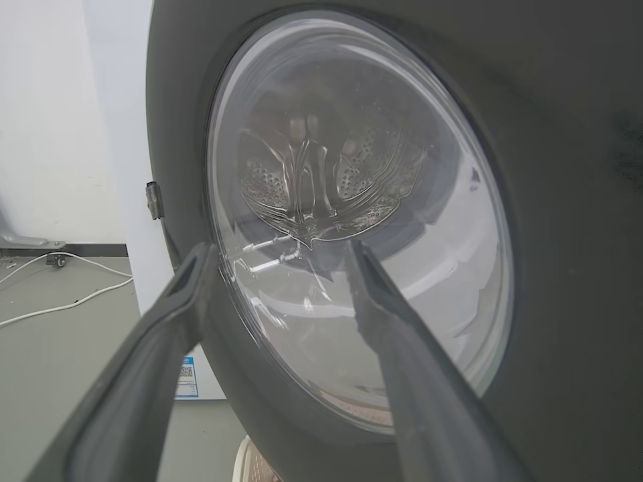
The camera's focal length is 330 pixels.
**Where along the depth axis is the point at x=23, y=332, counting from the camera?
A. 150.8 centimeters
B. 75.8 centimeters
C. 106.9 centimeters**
B

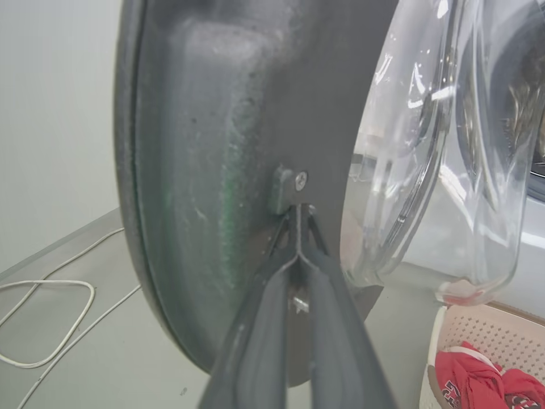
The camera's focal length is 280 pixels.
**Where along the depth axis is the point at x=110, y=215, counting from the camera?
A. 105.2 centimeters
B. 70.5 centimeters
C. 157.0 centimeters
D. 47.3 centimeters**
A

